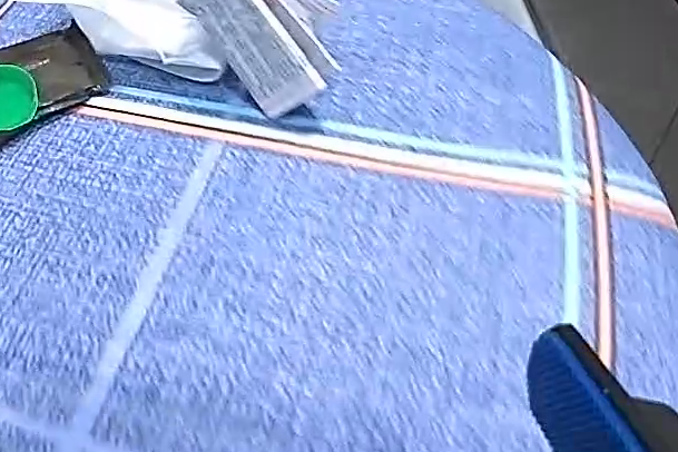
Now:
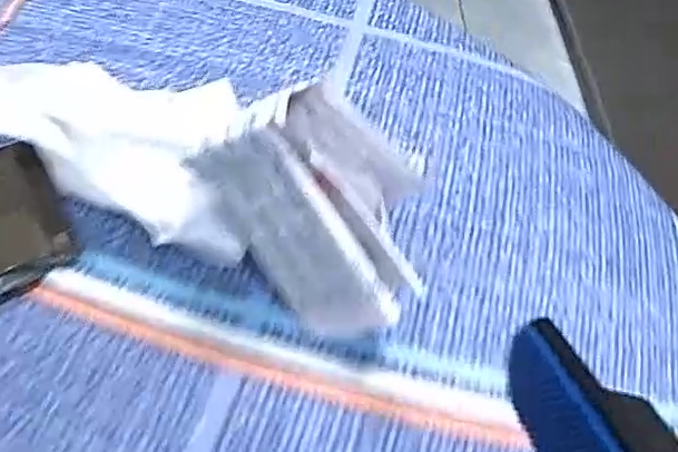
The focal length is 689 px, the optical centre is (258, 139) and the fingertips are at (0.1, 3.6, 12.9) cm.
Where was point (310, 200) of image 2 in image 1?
[257, 8]
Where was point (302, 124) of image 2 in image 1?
out of view
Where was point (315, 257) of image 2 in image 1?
[263, 47]
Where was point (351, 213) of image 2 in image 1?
[286, 18]
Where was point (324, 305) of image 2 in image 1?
[274, 85]
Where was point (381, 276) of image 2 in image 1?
[308, 58]
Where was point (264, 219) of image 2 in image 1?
[230, 30]
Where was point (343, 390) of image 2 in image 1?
[296, 147]
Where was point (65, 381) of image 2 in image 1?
[103, 156]
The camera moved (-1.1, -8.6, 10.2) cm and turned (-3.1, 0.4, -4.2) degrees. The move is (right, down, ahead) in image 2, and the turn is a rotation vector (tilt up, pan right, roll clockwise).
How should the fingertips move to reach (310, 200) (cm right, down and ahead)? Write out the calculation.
Same point in image 1: (257, 8)
Lens distortion: small
With the camera's turn undone = (257, 8) rotated by (3.1, -0.4, 4.2) degrees = (263, -31)
Shift in y = -31 - 200 = -231 px
Pixels from centre = -31 - 139 = -170 px
Depth = (focal length * move down - pixels from centre * move ahead) / shift = (689 * (-8.6) - (-170) * 10.2) / (-231) = (-5925.4 - (-1734)) / (-231) = -4191.4 / (-231) = 18.1 cm
Right of the camera = (x - centre x) * depth / focal length = (310 - 258) * 18.1 / 689 = 1.4 cm
Down from the camera = (y - centre y) * depth / focal length = (200 - 139) * 18.1 / 689 = 1.6 cm
Offset = (right, down, depth) - fingertips = (1.4, 1.6, 18.1) - (0.1, 3.6, 12.9) = (1.3, -2.0, 5.2) cm
If I closed now, would that point be between the fingertips? no
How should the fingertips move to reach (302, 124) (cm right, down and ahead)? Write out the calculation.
Same point in image 1: out of view, so can't triangulate
Depth by eye: about 18.0 cm
Right of the camera = (x - centre x) * depth / focal length = (302 - 258) * 18.0 / 689 = 1.1 cm
Down from the camera = (y - centre y) * depth / focal length = (124 - 139) * 18.0 / 689 = -0.4 cm
Offset = (right, down, depth) - fingertips = (1.1, -0.4, 18.0) - (0.1, 3.6, 12.9) = (1.0, -4.0, 5.1) cm
If I closed now, would that point be between the fingertips? no
